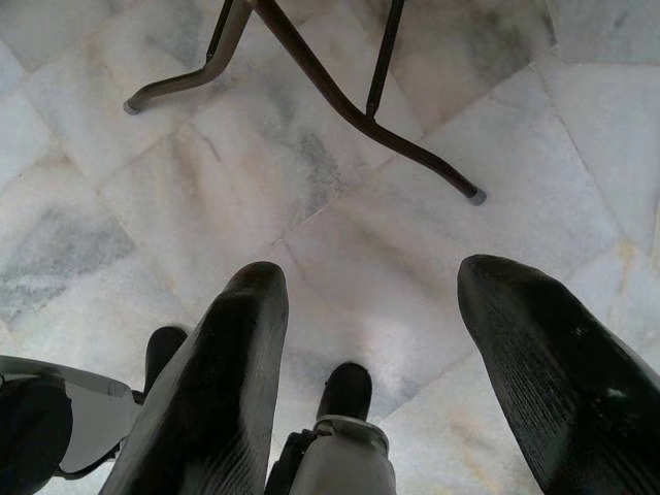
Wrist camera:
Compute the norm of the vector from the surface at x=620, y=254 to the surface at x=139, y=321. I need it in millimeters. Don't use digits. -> seven hundred eighty-one millimetres
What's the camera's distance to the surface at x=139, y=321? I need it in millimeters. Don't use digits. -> six hundred seventy-four millimetres
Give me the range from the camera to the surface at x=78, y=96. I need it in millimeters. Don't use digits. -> seven hundred fifty-six millimetres
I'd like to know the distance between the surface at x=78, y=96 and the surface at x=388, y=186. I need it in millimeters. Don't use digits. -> five hundred eighty-four millimetres
